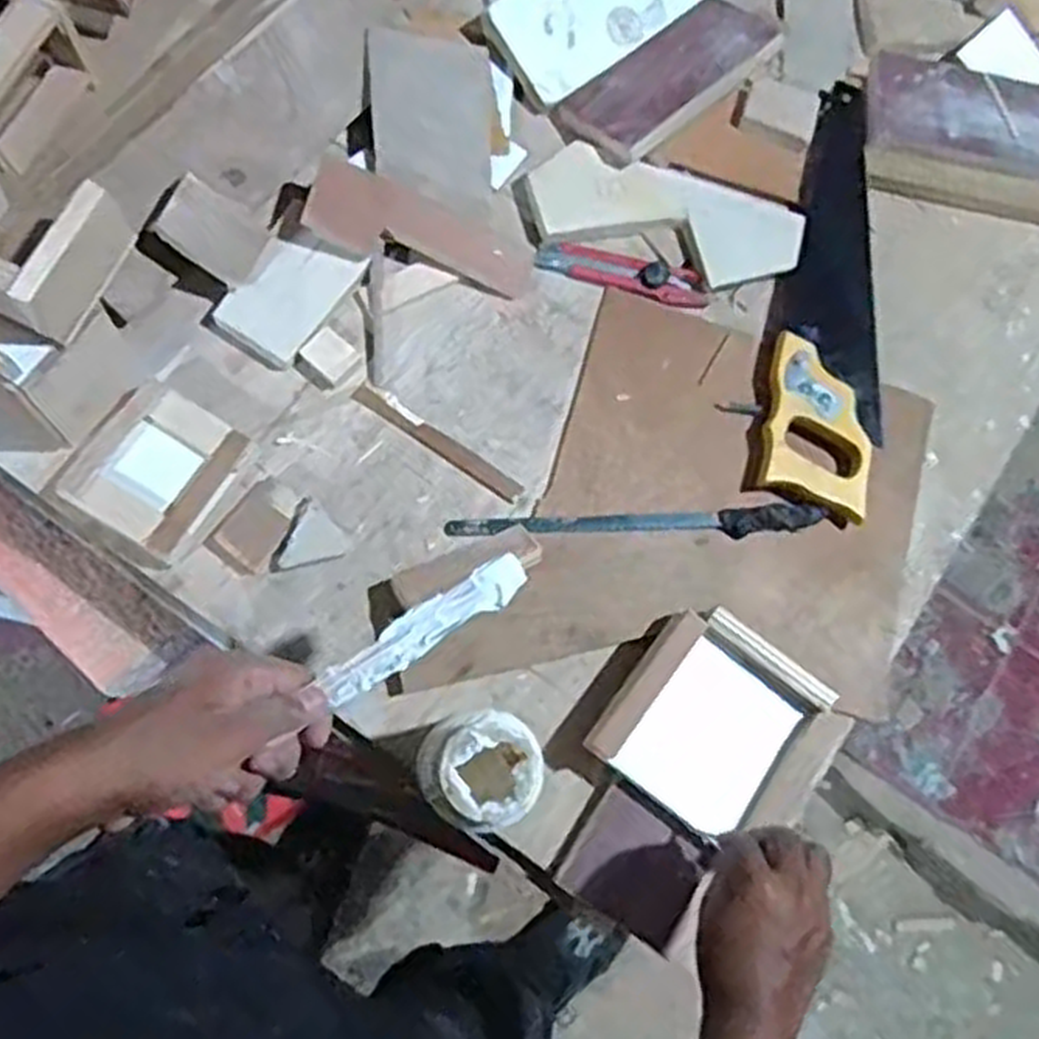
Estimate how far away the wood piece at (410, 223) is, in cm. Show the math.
Opposite edges: (307, 194), (533, 262)
Real span ~ 19.3 cm
Span in pixels = sqrt((533 - 307)**2 + (262 - 194)**2) = 236 px
Focal length ~ 940 px
Depth = focal length * real span / span in pixels = 940 * 19.3 / 236 = 76.9 cm
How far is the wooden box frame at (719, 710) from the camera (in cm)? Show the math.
Opposite edges: (634, 667), (809, 798)
Real span ~ 16.3 cm
Span in pixels = sqrt((809 - 634)**2 + (798 - 667)**2) = 219 px
Depth = focal length * real span / span in pixels = 940 * 16.3 / 219 = 70.0 cm
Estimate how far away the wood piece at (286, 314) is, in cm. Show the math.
Opposite edges: (325, 250), (242, 351)
Real span ~ 10.6 cm
Span in pixels = sqrt((325 - 242)**2 + (351 - 250)**2) = 131 px
Depth = focal length * real span / span in pixels = 940 * 10.6 / 131 = 76.1 cm
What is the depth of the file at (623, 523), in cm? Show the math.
Opposite edges: (449, 537), (827, 516)
Real span ~ 31.1 cm
Span in pixels = sqrt((827 - 449)**2 + (537 - 516)**2) = 379 px
Depth = focal length * real span / span in pixels = 940 * 31.1 / 379 = 77.1 cm
